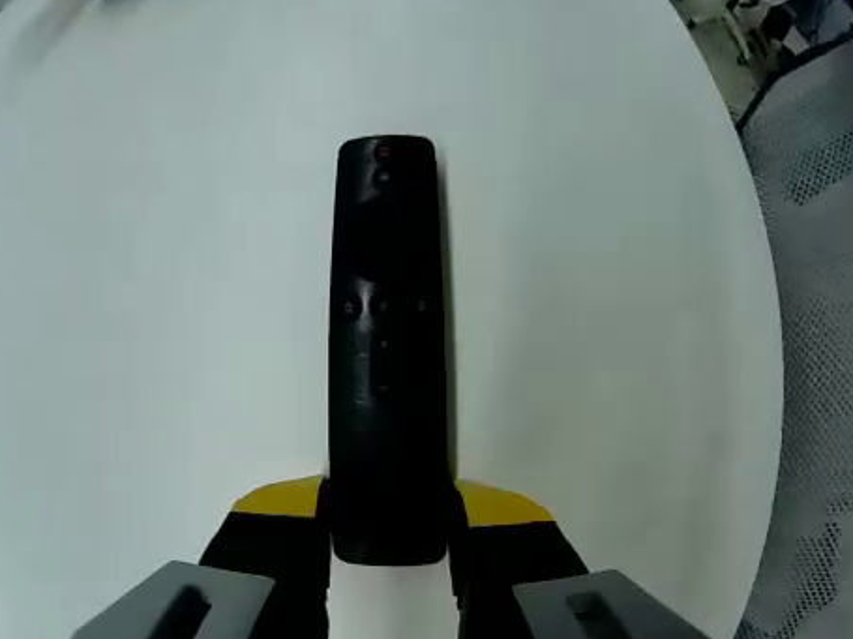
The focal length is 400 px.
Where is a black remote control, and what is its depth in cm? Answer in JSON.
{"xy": [390, 476], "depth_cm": 10.8}
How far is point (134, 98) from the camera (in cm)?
18.6
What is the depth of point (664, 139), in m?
0.163
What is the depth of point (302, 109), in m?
0.173
